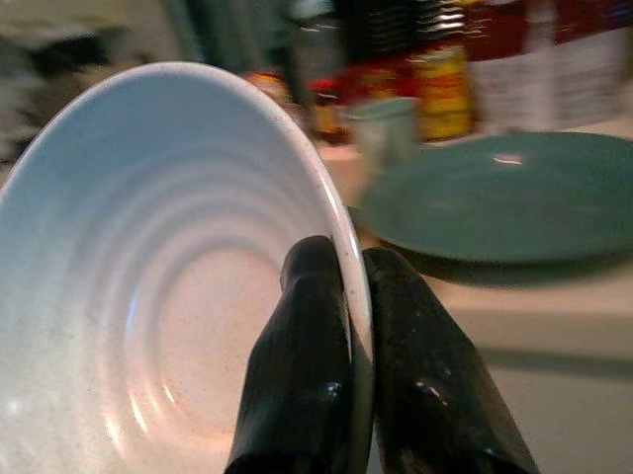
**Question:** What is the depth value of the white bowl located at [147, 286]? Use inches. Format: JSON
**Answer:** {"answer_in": 6.1}

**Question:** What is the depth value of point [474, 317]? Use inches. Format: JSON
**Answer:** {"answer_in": 9.5}

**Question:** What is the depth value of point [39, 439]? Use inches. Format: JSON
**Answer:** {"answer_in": 5.6}

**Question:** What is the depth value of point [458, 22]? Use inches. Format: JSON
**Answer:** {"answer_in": 18.9}

